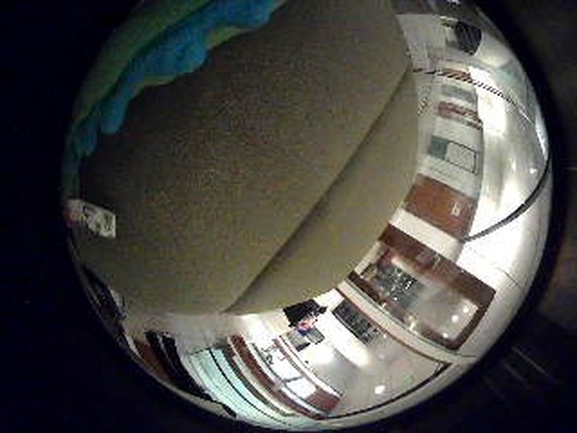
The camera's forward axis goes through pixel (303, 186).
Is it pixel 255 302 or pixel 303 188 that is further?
pixel 255 302

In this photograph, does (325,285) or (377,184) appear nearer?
(377,184)

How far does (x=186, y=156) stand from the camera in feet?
0.224

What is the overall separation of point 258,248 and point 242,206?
2.53 inches

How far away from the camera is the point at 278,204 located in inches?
5.32

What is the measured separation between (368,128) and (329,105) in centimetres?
9.0

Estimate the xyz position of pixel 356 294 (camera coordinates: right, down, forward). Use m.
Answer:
(0.474, 1.042, 0.986)

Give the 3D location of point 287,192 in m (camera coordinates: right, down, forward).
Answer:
(-0.018, 0.008, 0.135)

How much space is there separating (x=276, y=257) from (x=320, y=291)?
0.386 m

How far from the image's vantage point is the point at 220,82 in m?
0.062

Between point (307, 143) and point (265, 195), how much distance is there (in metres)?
0.062

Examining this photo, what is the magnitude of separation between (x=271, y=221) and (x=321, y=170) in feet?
0.259

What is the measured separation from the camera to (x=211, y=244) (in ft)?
0.339

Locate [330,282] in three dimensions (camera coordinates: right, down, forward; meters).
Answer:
(0.093, 0.361, 0.422)

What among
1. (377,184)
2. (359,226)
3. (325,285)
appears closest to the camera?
(377,184)

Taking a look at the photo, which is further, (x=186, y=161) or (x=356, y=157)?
(x=356, y=157)

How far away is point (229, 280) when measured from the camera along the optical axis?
13.5 centimetres

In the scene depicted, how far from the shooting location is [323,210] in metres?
0.188

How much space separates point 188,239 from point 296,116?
0.141 m

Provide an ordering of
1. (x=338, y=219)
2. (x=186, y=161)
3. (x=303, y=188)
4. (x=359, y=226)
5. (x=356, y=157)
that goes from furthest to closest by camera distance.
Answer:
(x=359, y=226), (x=338, y=219), (x=356, y=157), (x=303, y=188), (x=186, y=161)

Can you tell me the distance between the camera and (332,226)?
8.73 inches

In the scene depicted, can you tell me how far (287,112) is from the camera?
3.96 inches

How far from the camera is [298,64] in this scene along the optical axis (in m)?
0.085
